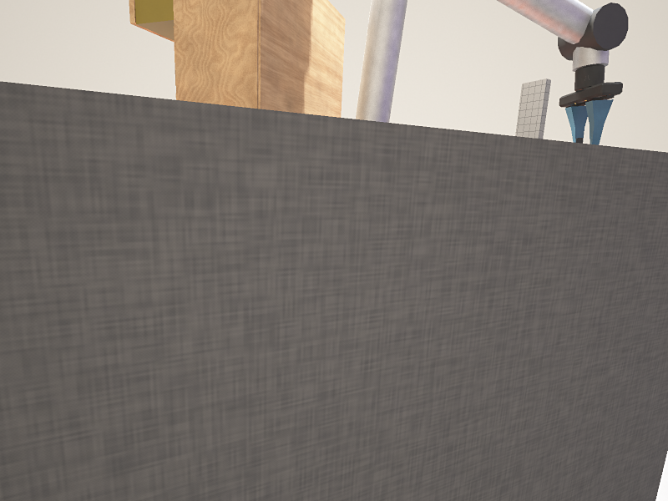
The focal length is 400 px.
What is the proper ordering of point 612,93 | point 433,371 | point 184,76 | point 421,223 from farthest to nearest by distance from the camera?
1. point 612,93
2. point 184,76
3. point 433,371
4. point 421,223

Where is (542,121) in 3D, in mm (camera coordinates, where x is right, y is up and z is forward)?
(1015, 628, 1925)

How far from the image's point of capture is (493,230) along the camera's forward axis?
1.603 ft

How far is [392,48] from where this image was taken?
28.91 inches

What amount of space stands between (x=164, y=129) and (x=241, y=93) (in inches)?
14.15

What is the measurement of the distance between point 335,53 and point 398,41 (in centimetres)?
19.6

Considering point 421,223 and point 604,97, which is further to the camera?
point 604,97

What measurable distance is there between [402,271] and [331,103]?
1.939ft

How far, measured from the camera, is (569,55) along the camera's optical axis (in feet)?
2.947

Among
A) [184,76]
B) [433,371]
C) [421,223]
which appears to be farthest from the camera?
[184,76]

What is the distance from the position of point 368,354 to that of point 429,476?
22.2 cm

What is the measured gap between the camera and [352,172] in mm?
390

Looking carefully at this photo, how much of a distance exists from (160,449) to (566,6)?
3.358 ft

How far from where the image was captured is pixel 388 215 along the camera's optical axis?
1.371ft

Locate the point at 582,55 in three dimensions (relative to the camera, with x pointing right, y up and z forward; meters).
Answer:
(0.537, 0.422, 0.855)

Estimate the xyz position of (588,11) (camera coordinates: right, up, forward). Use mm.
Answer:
(526, 494, 817)

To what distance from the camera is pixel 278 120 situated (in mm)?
349

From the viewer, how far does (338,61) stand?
0.912 metres

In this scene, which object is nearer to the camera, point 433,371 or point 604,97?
point 433,371

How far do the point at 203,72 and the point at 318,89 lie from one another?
257mm

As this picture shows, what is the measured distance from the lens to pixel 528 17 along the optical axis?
826 millimetres

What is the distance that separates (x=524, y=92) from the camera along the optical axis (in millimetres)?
1990
